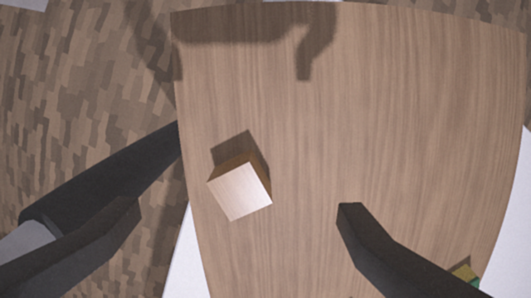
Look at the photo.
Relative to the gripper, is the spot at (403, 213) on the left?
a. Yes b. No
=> b
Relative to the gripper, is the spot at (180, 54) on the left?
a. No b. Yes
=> b
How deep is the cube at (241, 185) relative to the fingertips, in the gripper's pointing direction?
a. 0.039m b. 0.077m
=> b
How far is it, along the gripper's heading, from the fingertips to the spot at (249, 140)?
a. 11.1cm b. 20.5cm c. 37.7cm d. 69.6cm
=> a
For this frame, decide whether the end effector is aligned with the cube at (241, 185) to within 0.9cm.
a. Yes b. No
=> b
